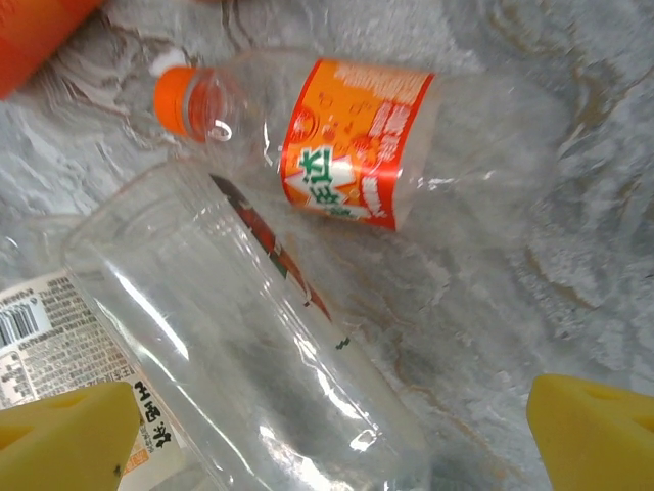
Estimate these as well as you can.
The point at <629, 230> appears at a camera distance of 16.6 centimeters.
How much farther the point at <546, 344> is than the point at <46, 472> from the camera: 10.0 centimeters.
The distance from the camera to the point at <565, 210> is 17.0 centimeters.
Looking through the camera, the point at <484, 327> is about 16.9 centimeters away.
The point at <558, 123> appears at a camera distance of 17.4 centimeters.
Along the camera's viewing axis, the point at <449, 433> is 16.7 centimeters out.
